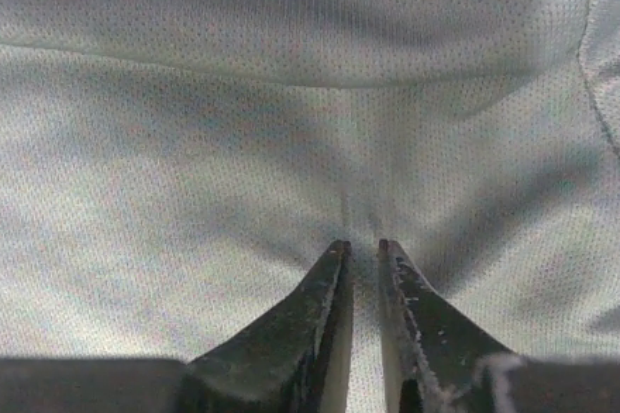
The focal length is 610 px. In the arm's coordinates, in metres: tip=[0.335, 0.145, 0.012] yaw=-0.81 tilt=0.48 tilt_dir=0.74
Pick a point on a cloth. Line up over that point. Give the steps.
Cloth: at (157, 59)
Going straight down, the gripper lands at: (364, 242)
Offset right in the image ≈ -0.044 m
Offset up in the image ≈ 0.049 m
Image right, in the arm's axes = (cos(yaw), sin(yaw)) = (cos(-0.81), sin(-0.81)) = (0.689, -0.724)
Image up, in the arm's axes = (-sin(yaw), cos(yaw)) = (0.724, 0.689)
Move = offset right × image right + offset up × image up = -0.044 × (0.689, -0.724) + 0.049 × (0.724, 0.689) = (0.005, 0.066) m
New position = tip + move = (0.335, 0.145) + (0.005, 0.066) = (0.340, 0.211) m
Length of the move = √(0.005² + 0.066²) = 0.066 m
Already lined up (within 0.02 m)? 0.066 ≥ 0.02, so no
